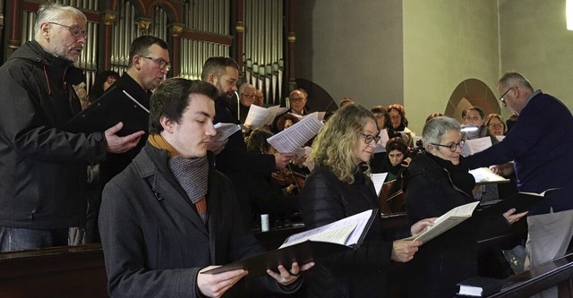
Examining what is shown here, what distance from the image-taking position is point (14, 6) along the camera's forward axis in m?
5.67

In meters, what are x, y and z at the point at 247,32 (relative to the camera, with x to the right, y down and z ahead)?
(-0.52, -1.55, 7.72)

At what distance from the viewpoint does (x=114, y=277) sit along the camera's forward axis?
154cm

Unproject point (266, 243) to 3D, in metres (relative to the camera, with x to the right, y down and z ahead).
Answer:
(-0.10, 0.46, 2.82)

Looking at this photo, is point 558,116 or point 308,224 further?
point 558,116

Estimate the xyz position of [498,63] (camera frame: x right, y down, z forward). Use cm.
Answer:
(337, -135, 924)

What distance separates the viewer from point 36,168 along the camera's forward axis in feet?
7.62

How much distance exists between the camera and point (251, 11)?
7793mm

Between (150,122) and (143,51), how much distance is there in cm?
116

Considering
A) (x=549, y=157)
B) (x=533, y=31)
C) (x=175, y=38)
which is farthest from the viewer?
(x=533, y=31)

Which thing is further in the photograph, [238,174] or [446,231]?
[238,174]

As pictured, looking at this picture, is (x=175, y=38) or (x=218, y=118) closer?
(x=218, y=118)

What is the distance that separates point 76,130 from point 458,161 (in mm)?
1946

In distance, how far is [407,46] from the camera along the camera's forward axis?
24.5 ft

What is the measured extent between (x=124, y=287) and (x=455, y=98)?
24.4 feet

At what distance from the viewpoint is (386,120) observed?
5.65m

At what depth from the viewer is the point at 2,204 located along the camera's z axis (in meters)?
2.27

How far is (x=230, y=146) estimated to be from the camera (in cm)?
299

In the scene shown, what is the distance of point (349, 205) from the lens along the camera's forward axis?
7.72 ft

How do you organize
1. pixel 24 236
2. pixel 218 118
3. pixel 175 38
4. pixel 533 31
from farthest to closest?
pixel 533 31 > pixel 175 38 > pixel 218 118 > pixel 24 236

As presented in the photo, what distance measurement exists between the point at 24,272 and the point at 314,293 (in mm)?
1089

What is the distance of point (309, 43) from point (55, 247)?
6790 mm

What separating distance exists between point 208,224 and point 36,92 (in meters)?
1.17
